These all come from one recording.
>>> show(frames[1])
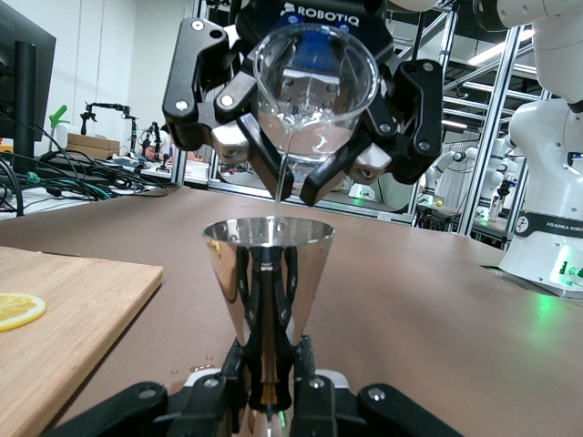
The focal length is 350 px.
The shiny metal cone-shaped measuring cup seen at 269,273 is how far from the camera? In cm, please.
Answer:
The camera is 10.5 centimetres from the shiny metal cone-shaped measuring cup seen at 269,273.
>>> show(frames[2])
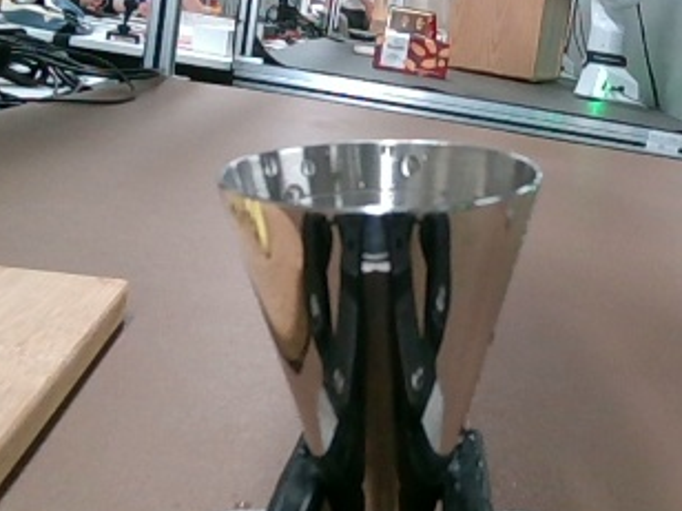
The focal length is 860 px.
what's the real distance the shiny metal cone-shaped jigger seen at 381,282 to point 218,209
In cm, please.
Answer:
Roughly 55.9 centimetres in a straight line.
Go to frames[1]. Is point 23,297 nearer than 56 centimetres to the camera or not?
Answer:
Yes
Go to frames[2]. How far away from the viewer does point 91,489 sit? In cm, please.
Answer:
Approximately 29.0 centimetres.
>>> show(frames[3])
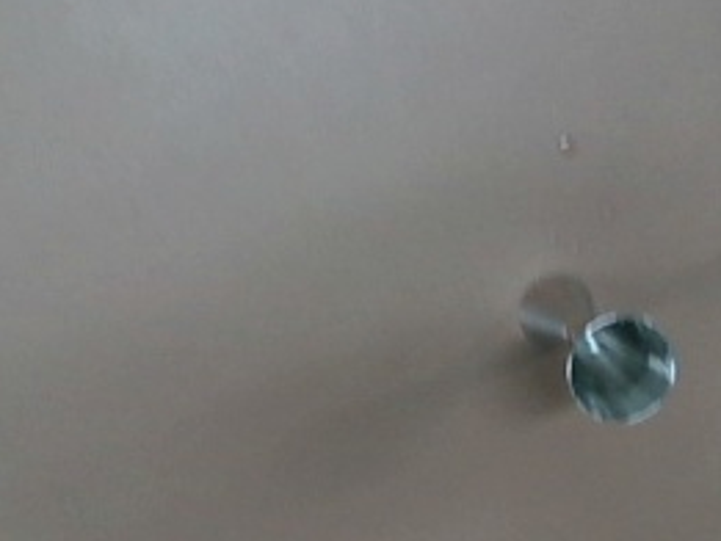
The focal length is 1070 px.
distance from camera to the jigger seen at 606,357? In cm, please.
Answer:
It's roughly 47.4 centimetres from the lens.
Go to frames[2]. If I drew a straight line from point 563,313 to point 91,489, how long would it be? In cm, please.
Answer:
Looks like 31.8 centimetres.
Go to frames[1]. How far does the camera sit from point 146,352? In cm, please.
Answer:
Roughly 26.6 centimetres.
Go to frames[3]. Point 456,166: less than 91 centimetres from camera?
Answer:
Yes
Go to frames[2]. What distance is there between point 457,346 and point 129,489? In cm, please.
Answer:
They're about 20.7 centimetres apart.
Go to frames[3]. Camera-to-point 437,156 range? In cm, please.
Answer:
It's about 55.4 centimetres away.
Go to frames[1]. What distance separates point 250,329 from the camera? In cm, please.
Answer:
I'd say 11.5 centimetres.
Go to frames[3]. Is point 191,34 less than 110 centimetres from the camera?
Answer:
Yes
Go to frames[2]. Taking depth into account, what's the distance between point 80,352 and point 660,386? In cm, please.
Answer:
Estimated: 27.6 centimetres.
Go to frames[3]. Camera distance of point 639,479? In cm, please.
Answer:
59.4 centimetres.
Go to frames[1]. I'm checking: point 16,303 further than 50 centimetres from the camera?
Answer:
No
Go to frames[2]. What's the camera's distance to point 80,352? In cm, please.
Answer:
35.3 centimetres from the camera.
